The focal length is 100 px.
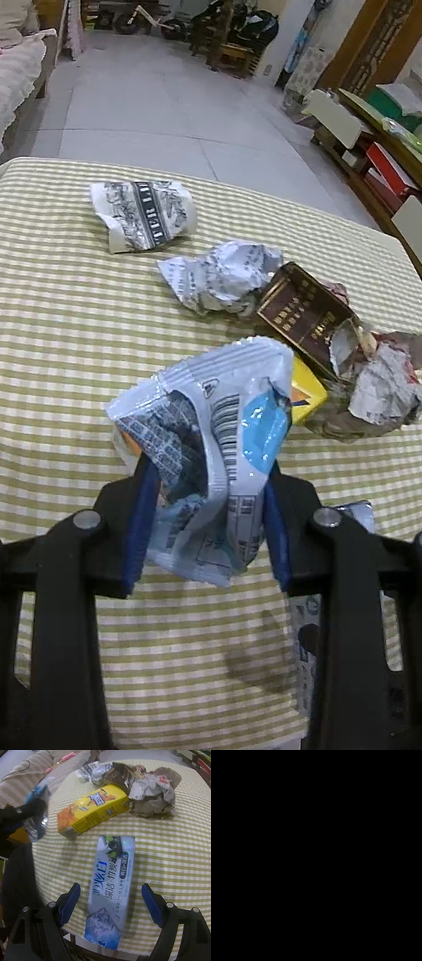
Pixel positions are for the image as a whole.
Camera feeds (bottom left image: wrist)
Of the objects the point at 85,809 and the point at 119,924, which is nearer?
the point at 119,924

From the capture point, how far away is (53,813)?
0.25 metres

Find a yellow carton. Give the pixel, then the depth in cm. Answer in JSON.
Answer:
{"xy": [93, 810], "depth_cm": 15.3}

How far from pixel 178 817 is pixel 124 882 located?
154 mm

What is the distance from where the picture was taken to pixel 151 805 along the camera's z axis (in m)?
0.12

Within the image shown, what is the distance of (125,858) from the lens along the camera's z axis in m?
0.10

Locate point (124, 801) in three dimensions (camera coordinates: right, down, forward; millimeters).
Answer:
(31, -92, 150)

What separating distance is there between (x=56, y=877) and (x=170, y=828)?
23.2cm

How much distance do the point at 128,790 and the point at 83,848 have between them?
0.416 ft

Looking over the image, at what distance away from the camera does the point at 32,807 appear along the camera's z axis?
0.08m

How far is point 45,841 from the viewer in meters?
0.22

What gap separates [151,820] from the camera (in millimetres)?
152

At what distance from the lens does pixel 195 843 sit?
11.7cm

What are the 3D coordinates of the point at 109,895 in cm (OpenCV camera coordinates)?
(0.4, 4.2, 10.0)

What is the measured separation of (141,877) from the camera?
136 mm

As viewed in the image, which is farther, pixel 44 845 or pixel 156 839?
pixel 44 845

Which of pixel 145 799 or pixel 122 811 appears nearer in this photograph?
pixel 145 799

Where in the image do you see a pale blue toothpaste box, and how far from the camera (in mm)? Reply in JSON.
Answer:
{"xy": [111, 888], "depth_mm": 102}

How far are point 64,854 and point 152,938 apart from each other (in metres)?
0.22
